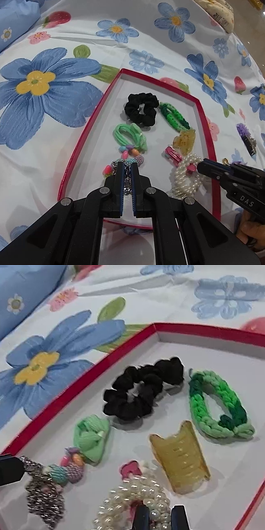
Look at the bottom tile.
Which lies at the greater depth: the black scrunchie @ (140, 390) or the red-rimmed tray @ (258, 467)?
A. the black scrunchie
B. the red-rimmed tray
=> A
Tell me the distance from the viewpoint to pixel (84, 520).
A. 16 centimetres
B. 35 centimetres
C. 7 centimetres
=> A
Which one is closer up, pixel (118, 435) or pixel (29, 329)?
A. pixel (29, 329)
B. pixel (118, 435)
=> B
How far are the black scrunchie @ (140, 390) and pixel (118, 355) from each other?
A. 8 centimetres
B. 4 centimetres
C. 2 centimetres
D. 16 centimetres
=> A
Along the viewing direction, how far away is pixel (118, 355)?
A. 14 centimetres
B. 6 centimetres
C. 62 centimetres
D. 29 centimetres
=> D
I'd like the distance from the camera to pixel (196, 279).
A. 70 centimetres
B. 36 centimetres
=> B
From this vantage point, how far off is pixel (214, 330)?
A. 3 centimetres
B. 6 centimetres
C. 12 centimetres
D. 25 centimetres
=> D
